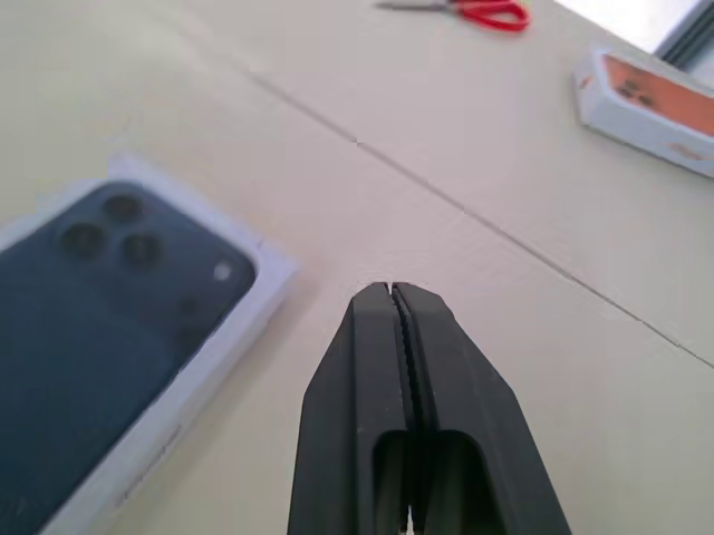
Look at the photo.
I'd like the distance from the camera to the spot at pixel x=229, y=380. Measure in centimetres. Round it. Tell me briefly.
Looks like 16 cm.

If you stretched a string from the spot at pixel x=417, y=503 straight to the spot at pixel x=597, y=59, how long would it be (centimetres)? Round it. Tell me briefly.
Best guess: 44 cm.

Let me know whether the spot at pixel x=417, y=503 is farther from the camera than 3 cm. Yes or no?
Yes

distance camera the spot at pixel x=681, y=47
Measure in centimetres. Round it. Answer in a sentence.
I'd say 81 cm.

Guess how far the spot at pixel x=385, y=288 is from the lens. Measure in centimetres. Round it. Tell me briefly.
Around 9 cm.

